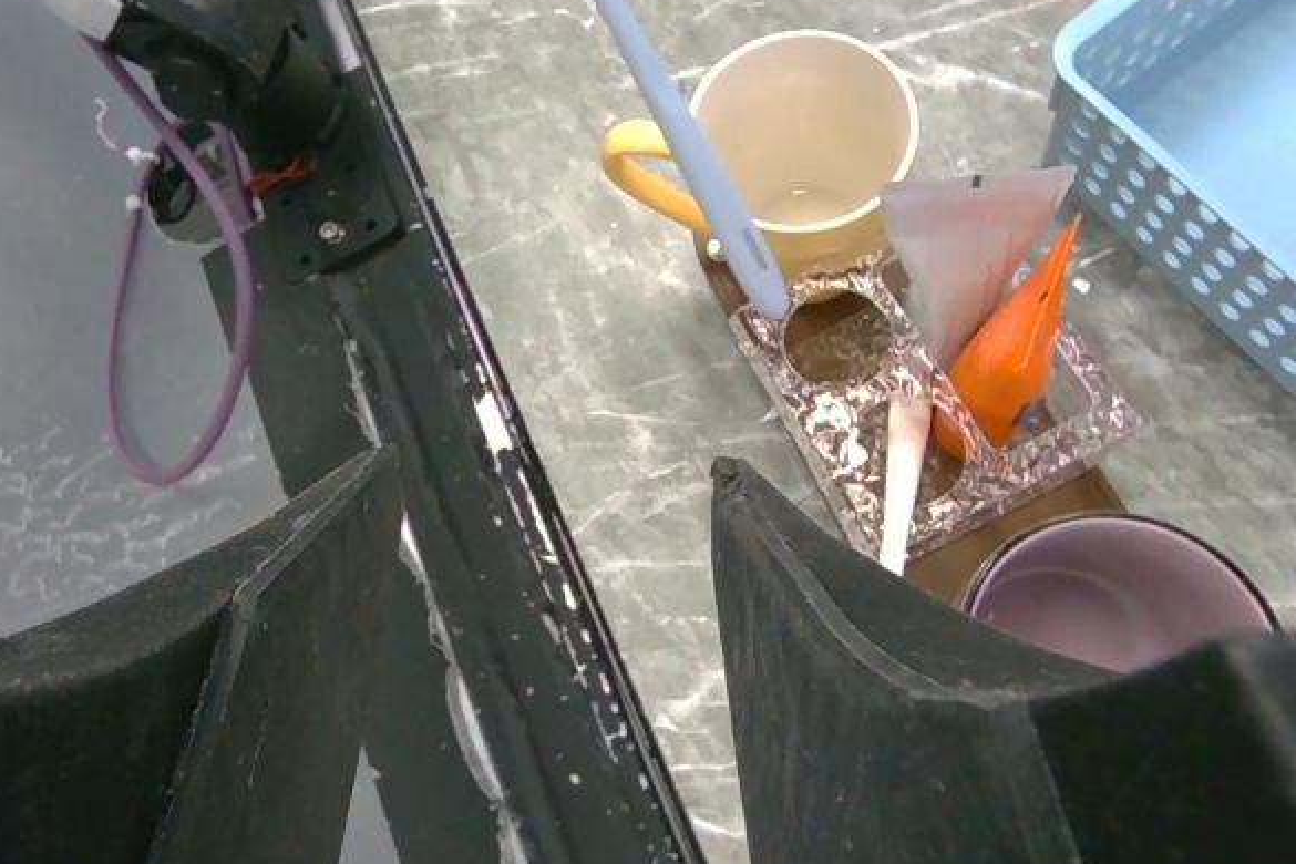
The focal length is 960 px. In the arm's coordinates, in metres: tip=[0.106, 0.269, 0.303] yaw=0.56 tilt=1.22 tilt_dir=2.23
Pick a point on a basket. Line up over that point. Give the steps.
Basket: at (1283, 89)
Spot straight below the gripper: (751, 615)
Gap right in the picture ≈ 0.249 m
Gap up in the picture ≈ 0.223 m
Picture right, in the arm's axes = (cos(yaw), sin(yaw)) = (cos(0.56), sin(0.56)) = (0.847, 0.531)
Picture up, in the arm's axes = (-sin(yaw), cos(yaw)) = (-0.531, 0.847)
Move = gap right · picture right + gap up · picture up = 0.249 · (0.847, 0.531) + 0.223 · (-0.531, 0.847) = (0.092, 0.321) m
Target = tip + move = (0.106, 0.269) + (0.092, 0.321) = (0.198, 0.590) m
Distance to move = √(0.092² + 0.321²) = 0.334 m
Lined up to begin with (within 0.02 m)? 0.334 ≥ 0.02, so no
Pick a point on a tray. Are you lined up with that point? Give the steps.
Tray: at (834, 313)
Spot straight below the gripper: (751, 615)
Gap right in the picture ≈ 0.045 m
Gap up in the picture ≈ 0.097 m
Picture right, in the arm's axes = (cos(yaw), sin(yaw)) = (cos(0.56), sin(0.56)) = (0.847, 0.531)
Picture up, in the arm's axes = (-sin(yaw), cos(yaw)) = (-0.531, 0.847)
Move = gap right · picture right + gap up · picture up = 0.045 · (0.847, 0.531) + 0.097 · (-0.531, 0.847) = (-0.013, 0.106) m
Target = tip + move = (0.106, 0.269) + (-0.013, 0.106) = (0.093, 0.375) m
Distance to move = √((-0.013)² + 0.106²) = 0.107 m
Lined up (within 0.02 m)? 0.107 ≥ 0.02, so no
